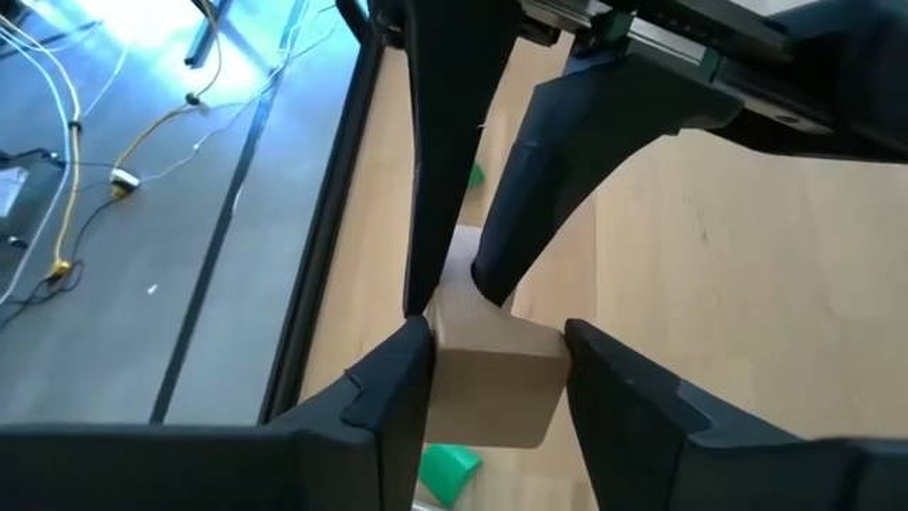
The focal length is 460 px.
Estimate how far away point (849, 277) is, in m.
0.282
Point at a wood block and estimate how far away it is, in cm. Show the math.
Pixel: (502, 359)
Endpoints: (436, 337), (562, 337)
Span in pixels = 562 - 436 = 126 px
Physical span ~ 2.9 cm
Distance from the camera = focal length * physical span / span in pixels = 460 * 2.9 / 126 = 10.6 cm
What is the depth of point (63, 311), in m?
2.011
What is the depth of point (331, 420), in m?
0.060
